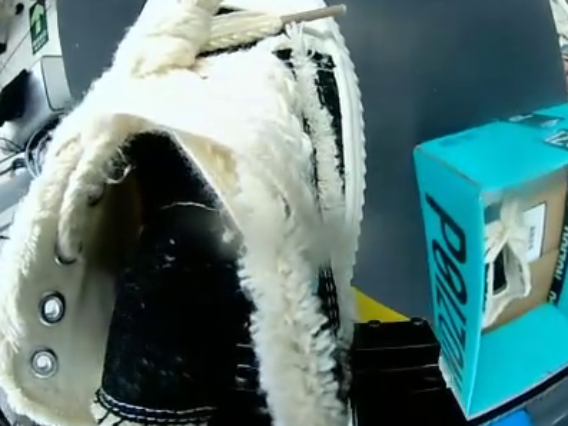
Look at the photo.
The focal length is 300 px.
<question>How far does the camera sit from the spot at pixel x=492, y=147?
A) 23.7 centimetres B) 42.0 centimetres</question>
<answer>A)</answer>
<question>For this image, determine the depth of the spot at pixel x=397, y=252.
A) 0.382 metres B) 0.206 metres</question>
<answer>A)</answer>
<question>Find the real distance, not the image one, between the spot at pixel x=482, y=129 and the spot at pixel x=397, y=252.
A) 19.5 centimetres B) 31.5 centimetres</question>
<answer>A)</answer>
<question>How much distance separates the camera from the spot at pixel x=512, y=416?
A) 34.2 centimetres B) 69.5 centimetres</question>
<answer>B)</answer>
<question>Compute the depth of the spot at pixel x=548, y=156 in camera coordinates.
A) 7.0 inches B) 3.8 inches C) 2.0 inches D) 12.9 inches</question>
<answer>A)</answer>
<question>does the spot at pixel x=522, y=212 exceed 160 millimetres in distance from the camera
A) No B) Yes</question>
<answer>B)</answer>
